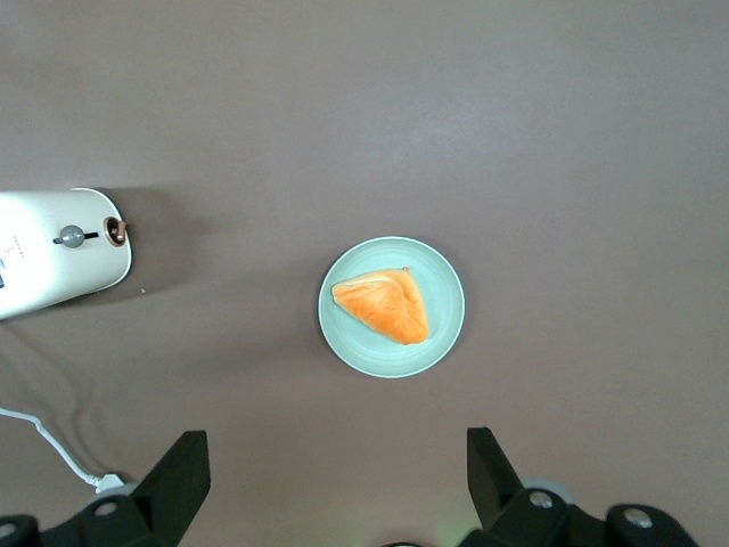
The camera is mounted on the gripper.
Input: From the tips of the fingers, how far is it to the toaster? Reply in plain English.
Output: That's about 17.7 inches.
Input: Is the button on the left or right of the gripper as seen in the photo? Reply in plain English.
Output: Should be left.
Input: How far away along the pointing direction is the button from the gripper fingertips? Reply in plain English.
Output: Roughly 12.4 inches.
